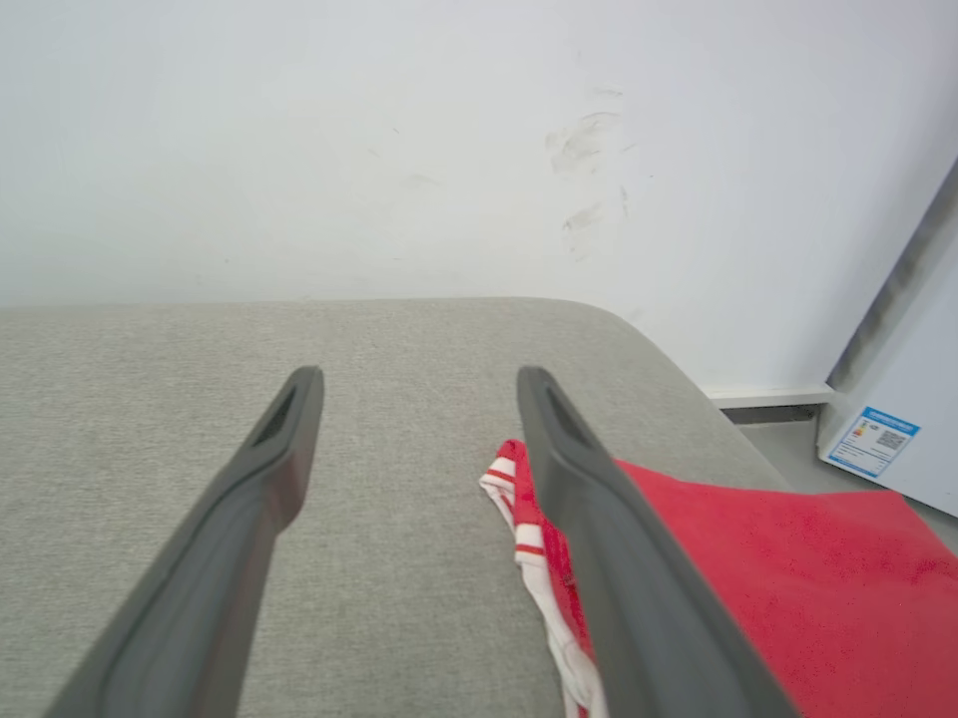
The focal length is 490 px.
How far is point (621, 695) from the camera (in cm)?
6.1
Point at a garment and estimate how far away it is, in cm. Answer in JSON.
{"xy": [887, 639], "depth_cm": 17.9}
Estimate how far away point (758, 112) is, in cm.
56.0
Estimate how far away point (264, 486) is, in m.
0.076
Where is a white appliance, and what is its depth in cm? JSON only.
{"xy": [936, 427], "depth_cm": 63.7}
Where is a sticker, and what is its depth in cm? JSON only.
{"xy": [878, 435], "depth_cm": 69.0}
